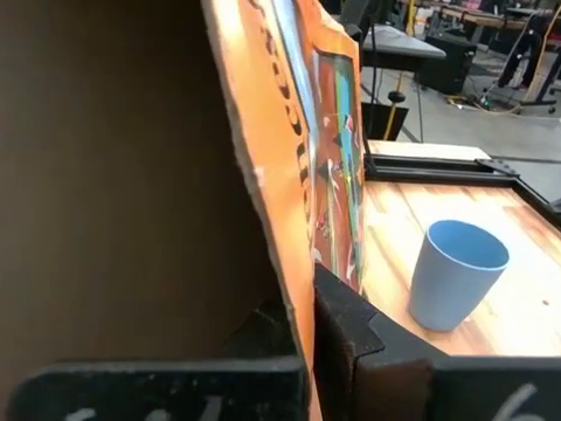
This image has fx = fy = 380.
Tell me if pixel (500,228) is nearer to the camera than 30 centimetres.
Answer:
No
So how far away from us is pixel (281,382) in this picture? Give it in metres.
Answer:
About 0.034 metres from the camera.
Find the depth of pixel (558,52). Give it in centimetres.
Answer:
Depth: 388.5 centimetres.
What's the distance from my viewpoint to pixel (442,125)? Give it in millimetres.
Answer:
Around 3452 millimetres.
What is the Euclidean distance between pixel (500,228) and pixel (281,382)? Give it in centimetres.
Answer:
Close to 65.7 centimetres.
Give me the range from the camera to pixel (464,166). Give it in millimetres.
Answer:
Estimated at 740 millimetres.
